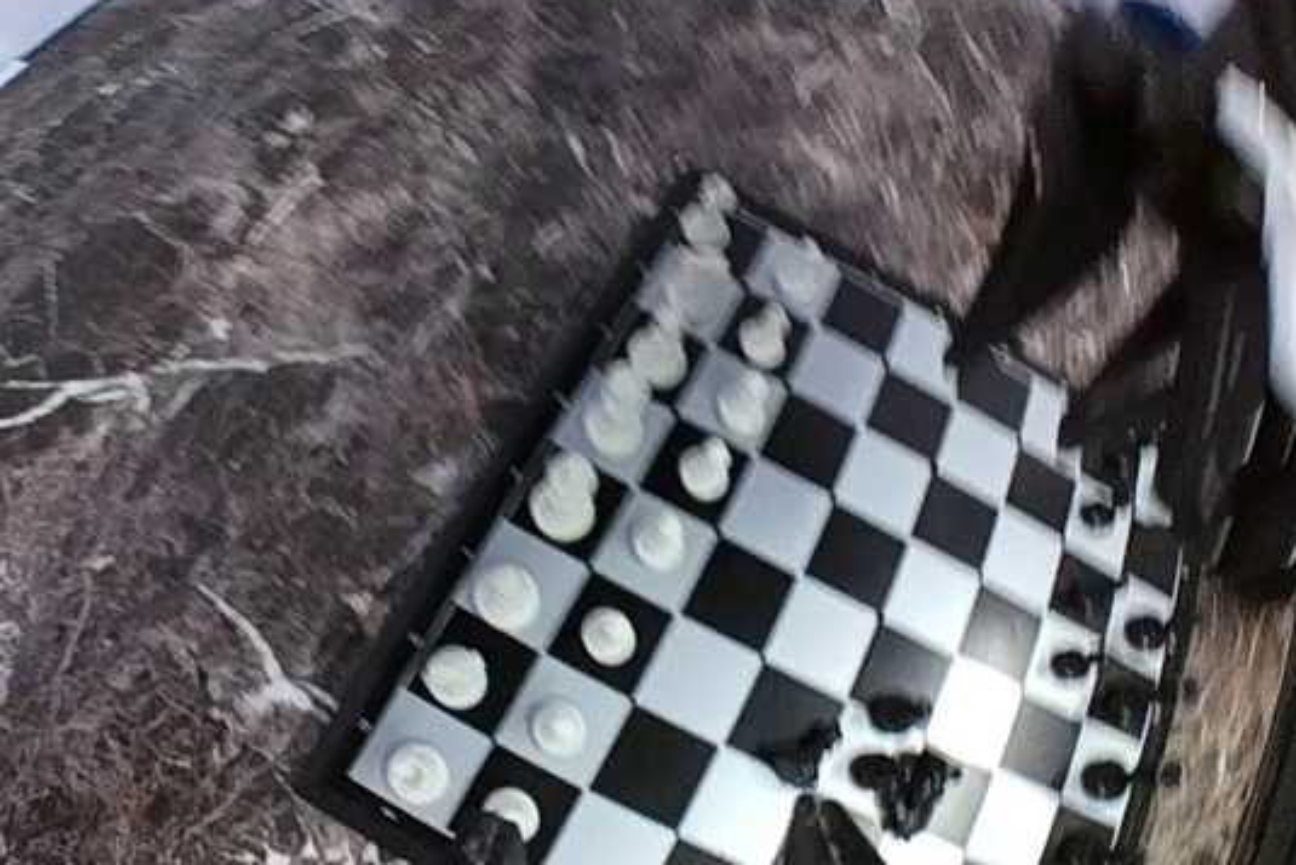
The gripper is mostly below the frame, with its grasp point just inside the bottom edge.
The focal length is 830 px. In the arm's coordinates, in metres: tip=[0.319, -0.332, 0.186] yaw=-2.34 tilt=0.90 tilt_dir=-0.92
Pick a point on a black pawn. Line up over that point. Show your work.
Black pawn: pixel (892, 713)
Where the gripper would land: (558, 815)
Gap right in the image ≈ 0.109 m
Gap up in the image ≈ 0.029 m
Image right, in the arm's axes = (cos(yaw), sin(yaw)) = (cos(-2.34), sin(-2.34)) = (-0.696, -0.718)
Image up, in the arm's axes = (-sin(yaw), cos(yaw)) = (0.718, -0.696)
Move = gap right × image right + gap up × image up = 0.109 × (-0.696, -0.718) + 0.029 × (0.718, -0.696) = (-0.055, -0.098) m
Target = tip + move = (0.319, -0.332) + (-0.055, -0.098) = (0.264, -0.430) m
Length of the move = √((-0.055)² + (-0.098)²) = 0.112 m
Already lined up (within 0.02 m)? 0.112 ≥ 0.02, so no
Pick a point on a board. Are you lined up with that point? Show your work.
Board: pixel (904, 539)
Where the gripper would land: (558, 815)
Gap right in the image ≈ 0.122 m
Gap up in the image ≈ 0.091 m
Image right, in the arm's axes = (cos(yaw), sin(yaw)) = (cos(-2.34), sin(-2.34)) = (-0.696, -0.718)
Image up, in the arm's axes = (-sin(yaw), cos(yaw)) = (0.718, -0.696)
Move = gap right × image right + gap up × image up = 0.122 × (-0.696, -0.718) + 0.091 × (0.718, -0.696) = (-0.020, -0.151) m
Target = tip + move = (0.319, -0.332) + (-0.020, -0.151) = (0.299, -0.483) m
Length of the move = √((-0.020)² + (-0.151)²) = 0.152 m
Lined up (within 0.02 m)? 0.152 ≥ 0.02, so no
